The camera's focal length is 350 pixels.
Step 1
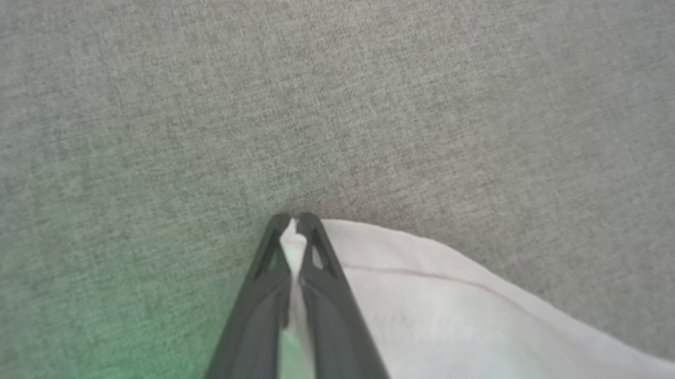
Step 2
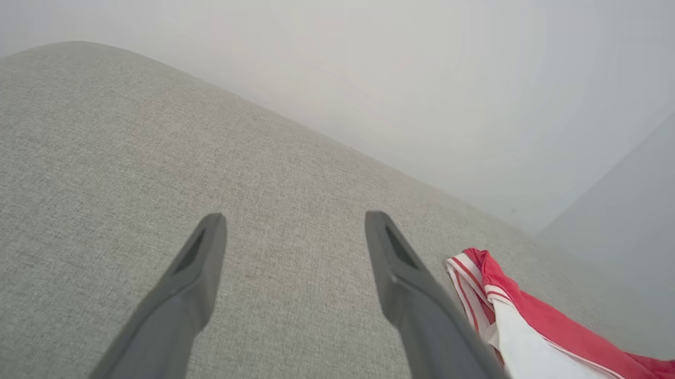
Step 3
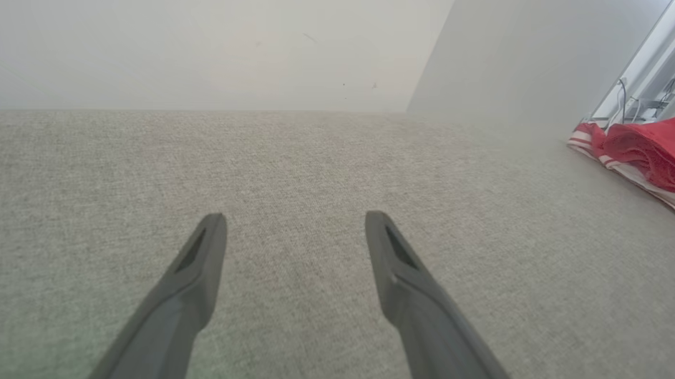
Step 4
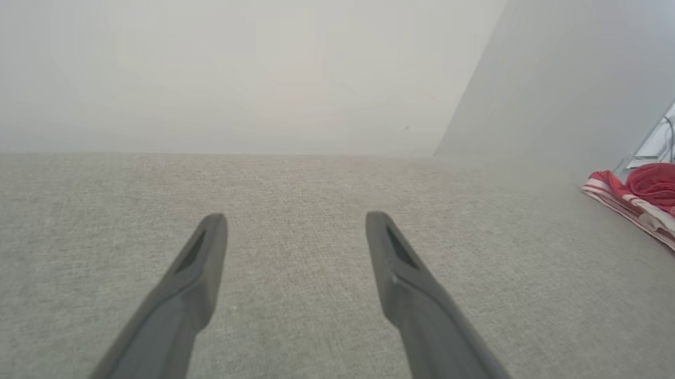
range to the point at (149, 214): 21.9 cm
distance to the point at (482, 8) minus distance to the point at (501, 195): 23.1 cm
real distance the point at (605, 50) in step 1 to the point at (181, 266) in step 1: 15.0 cm
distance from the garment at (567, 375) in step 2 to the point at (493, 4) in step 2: 57.0 cm
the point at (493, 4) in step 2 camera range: 61.4 cm
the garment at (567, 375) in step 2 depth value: 29.7 cm
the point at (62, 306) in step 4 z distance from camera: 15.0 cm
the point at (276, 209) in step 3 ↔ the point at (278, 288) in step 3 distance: 4.8 cm
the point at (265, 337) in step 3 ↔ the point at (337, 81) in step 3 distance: 50.9 cm
